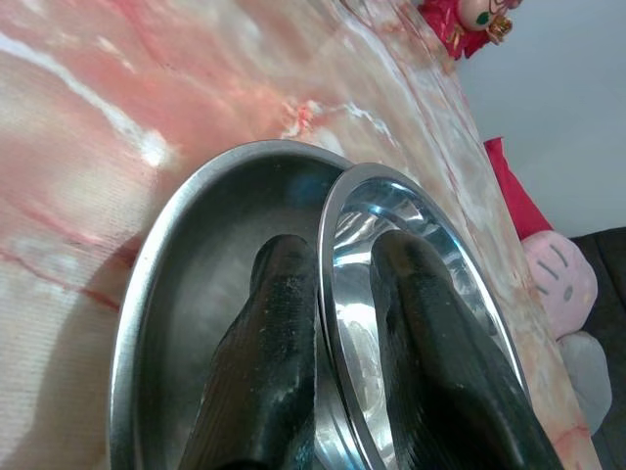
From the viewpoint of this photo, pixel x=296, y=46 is 283 millimeters away.
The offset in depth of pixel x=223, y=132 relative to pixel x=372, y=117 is -144 millimeters.
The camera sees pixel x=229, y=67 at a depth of 211 millimeters.
